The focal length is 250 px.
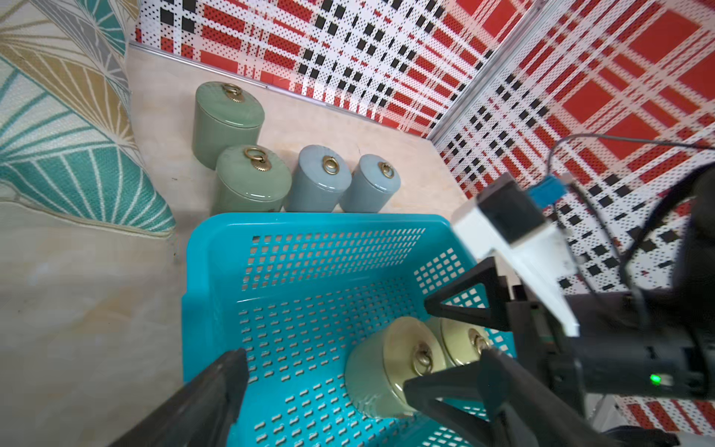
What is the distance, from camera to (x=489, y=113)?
784 mm

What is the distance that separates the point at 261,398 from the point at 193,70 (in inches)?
20.15

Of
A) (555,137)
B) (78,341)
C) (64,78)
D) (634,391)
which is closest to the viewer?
(634,391)

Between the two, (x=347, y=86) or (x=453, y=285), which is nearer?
(x=453, y=285)

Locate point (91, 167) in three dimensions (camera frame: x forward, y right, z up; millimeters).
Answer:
(171, -184, 34)

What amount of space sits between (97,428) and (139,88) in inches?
15.76

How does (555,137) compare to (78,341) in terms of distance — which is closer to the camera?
(78,341)

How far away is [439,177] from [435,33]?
346 mm

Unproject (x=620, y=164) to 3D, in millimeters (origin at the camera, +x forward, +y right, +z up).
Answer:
(559, 579, 117)

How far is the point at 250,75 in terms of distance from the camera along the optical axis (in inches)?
22.32

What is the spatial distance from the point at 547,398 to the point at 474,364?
9.2cm

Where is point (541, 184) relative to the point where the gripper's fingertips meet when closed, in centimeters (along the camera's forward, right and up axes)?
(5.4, 10.7, 7.0)

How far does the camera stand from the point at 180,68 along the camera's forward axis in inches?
17.33

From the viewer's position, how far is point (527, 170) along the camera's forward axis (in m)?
0.703

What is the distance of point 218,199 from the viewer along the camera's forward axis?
28.3cm

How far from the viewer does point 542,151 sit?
0.677 metres

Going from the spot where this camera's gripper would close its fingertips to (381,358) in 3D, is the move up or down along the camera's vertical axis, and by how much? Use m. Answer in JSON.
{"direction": "down", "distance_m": 0.071}

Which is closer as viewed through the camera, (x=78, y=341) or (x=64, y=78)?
(x=64, y=78)

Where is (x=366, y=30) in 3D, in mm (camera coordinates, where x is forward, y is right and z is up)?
(580, 12, 412)

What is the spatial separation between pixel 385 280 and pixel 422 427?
18.0cm

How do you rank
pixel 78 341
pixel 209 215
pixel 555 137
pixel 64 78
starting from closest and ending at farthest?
pixel 64 78, pixel 78 341, pixel 209 215, pixel 555 137

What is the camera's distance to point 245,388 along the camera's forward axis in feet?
0.316

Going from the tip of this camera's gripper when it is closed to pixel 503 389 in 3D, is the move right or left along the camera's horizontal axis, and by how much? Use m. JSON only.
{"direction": "right", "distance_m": 0.046}

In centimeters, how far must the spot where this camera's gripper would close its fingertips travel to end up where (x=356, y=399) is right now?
22.2

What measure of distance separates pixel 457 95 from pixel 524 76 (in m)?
0.185

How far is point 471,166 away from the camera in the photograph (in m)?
0.831

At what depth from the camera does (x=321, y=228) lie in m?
0.266
